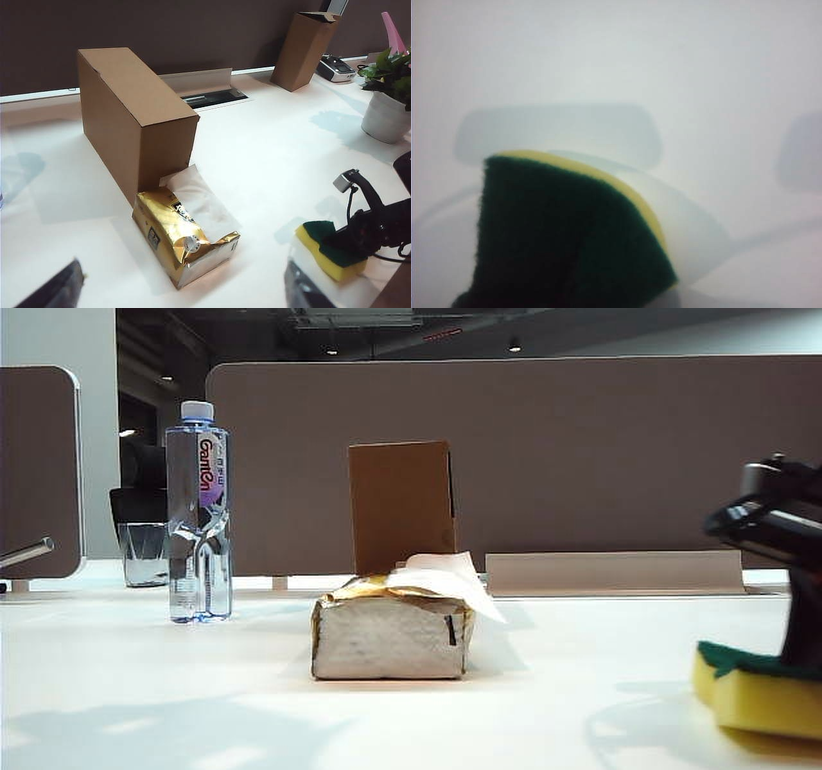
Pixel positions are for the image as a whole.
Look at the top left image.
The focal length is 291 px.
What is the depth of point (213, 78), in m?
0.90
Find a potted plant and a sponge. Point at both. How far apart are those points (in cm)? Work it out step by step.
Potted plant: pixel (389, 96), depth ≈ 80.8 cm
Sponge: pixel (325, 254), depth ≈ 47.3 cm
Gap in the image plane ≈ 44.5 cm
Depth gap = 80.8 - 47.3 = 33.5 cm
Straight-line distance = sqrt(gap in the image plane^2 + depth gap^2) = sqrt(44.5^2 + 33.5^2) = 55.7 cm
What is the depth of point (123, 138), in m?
0.42
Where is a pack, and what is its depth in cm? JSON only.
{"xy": [187, 238], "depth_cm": 38.2}
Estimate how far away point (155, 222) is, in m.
0.40
